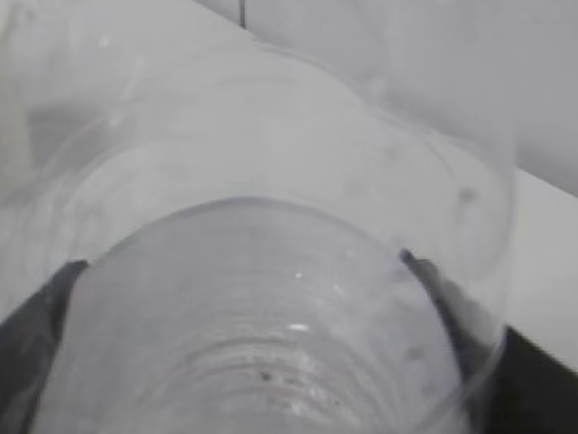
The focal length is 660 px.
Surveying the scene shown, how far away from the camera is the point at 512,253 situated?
308mm

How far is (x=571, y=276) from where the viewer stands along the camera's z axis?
297 millimetres

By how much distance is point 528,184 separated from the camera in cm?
34.8

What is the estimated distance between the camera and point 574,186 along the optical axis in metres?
0.35

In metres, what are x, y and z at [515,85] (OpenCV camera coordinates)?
(0.117, -0.068, 0.345)

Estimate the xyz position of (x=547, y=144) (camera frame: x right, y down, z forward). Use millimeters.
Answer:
(134, -38, 350)

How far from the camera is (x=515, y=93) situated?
13.70 inches

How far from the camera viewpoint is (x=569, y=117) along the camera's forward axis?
0.33 meters

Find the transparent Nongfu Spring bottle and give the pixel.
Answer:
(249, 304)

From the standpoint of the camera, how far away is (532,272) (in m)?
0.30

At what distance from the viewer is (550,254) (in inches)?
12.09
